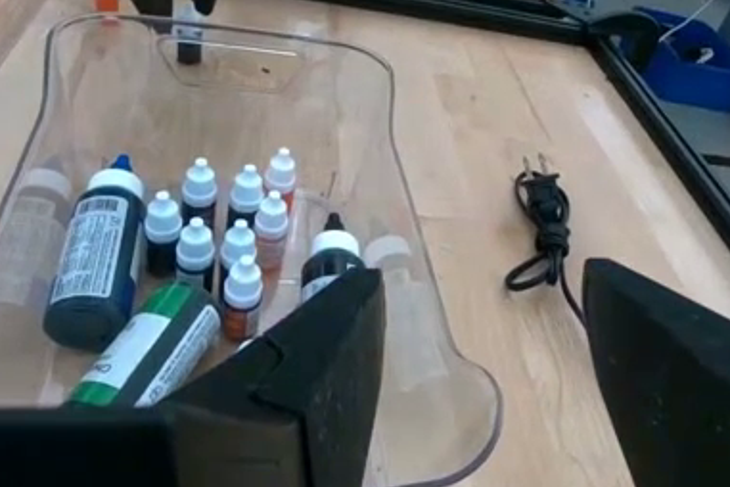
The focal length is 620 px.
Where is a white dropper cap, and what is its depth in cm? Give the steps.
Position in the image: (196, 246)
Opposite edges: (195, 217), (195, 271)
Span in pixels = 271 - 217 = 54 px
Actual span ≈ 2.6 cm
Distance = focal length * actual span / span in pixels = 620 * 2.6 / 54 = 29.9 cm
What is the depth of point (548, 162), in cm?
50.1
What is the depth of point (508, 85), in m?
0.587
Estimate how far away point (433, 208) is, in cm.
41.9
